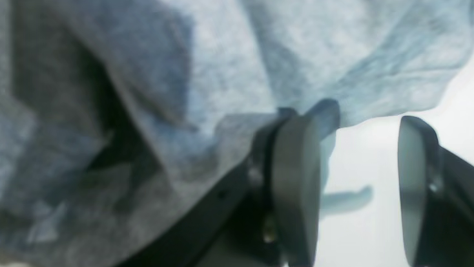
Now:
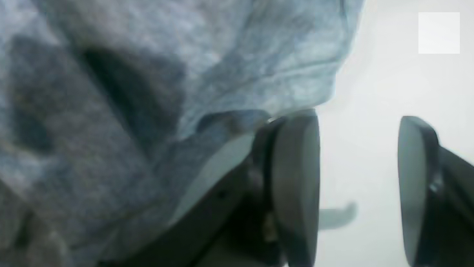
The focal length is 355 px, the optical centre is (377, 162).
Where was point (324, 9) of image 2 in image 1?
[459, 14]
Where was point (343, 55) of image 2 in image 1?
[464, 64]
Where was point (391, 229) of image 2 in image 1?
hidden
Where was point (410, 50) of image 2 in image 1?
out of view
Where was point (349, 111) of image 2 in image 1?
[447, 119]
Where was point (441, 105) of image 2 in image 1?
out of view
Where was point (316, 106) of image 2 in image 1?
[420, 110]
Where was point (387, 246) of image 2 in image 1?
hidden
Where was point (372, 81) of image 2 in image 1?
out of view
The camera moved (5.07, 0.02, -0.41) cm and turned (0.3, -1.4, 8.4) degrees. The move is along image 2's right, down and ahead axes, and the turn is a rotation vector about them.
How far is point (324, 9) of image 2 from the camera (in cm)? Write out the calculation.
Match in image 1: (459, 14)
Lens distortion: small
With the camera's turn undone = (459, 14) rotated by (-0.3, 1.4, -8.4) degrees = (445, 4)
Shift in x = 445 − 324 = 121 px
Pixels from centre = 445 − 377 = 68 px
Depth = (focal length × move right − pixels from centre × move ahead) / shift = (355 × 5.07 − 68 × (-0.41)) / 121 = (1799.85 − (-27.88)) / 121 = 1827.73 / 121 = 15.1 cm
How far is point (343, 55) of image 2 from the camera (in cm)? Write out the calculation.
Match in image 1: (464, 64)
Lens distortion: small
With the camera's turn undone = (464, 64) rotated by (-0.3, 1.4, -8.4) degrees = (458, 53)
Shift in x = 458 − 343 = 115 px
Pixels from centre = 458 − 377 = 81 px
Depth = (focal length × move right − pixels from centre × move ahead) / shift = (355 × 5.07 − 81 × (-0.41)) / 115 = (1799.85 − (-33.21)) / 115 = 1833.06 / 115 = 15.9 cm
